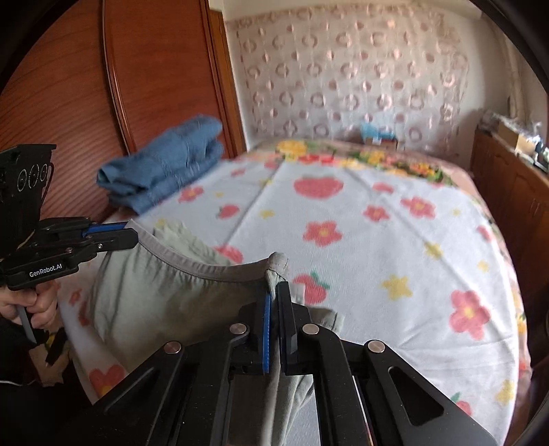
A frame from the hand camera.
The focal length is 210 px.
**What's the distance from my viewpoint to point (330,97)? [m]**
About 1.572 metres.

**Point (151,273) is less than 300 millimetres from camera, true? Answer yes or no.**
yes

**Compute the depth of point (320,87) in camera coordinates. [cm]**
Point (320,87) sits about 154.8 centimetres away.

